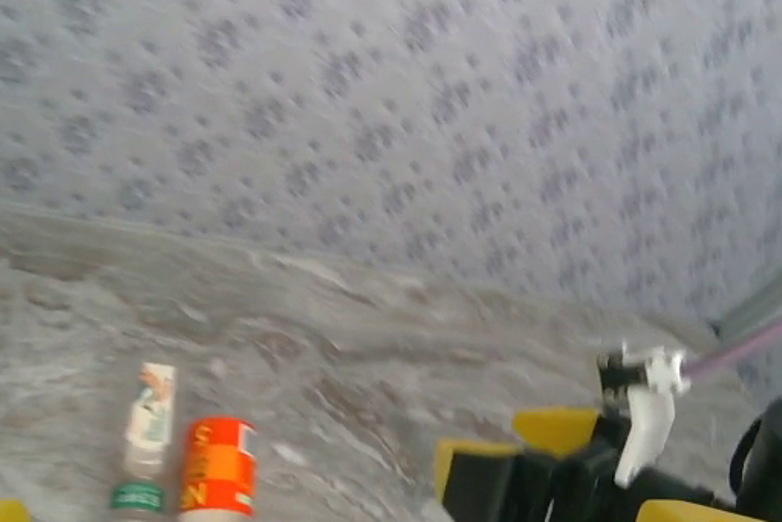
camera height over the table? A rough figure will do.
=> Approximately 50 centimeters.
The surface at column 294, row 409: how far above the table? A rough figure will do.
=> Approximately 0 centimeters.
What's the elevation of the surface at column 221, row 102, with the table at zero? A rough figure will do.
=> Approximately 17 centimeters.
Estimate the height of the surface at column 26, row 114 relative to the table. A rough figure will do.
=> Approximately 11 centimeters.
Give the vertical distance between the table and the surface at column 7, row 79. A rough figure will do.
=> Approximately 14 centimeters.
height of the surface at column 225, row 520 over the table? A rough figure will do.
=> Approximately 4 centimeters.
